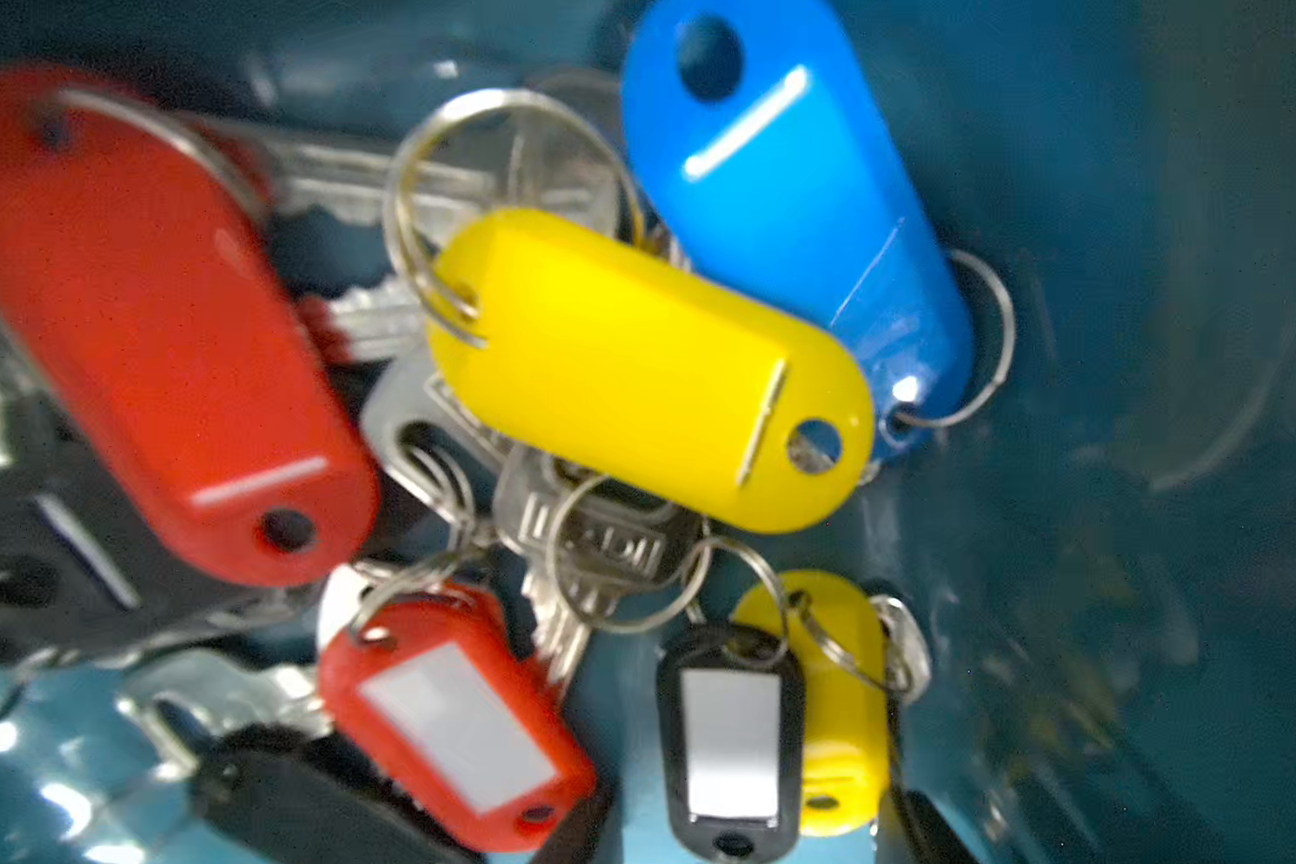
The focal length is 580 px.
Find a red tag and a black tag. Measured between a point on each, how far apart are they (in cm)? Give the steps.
Red tag: pixel (448, 712), depth: about 7.9 cm
Black tag: pixel (733, 705), depth: about 7.7 cm
Difference in the image plane: about 3.9 cm
Depth difference = 7.9 - 7.7 = 0.2 cm
Distance = sqrt(difference in the image plane^2 + depth difference^2) = sqrt(3.9^2 + 0.2^2) = 3.9 cm
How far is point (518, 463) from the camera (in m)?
0.067
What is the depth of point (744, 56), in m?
0.051
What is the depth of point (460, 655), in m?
0.076
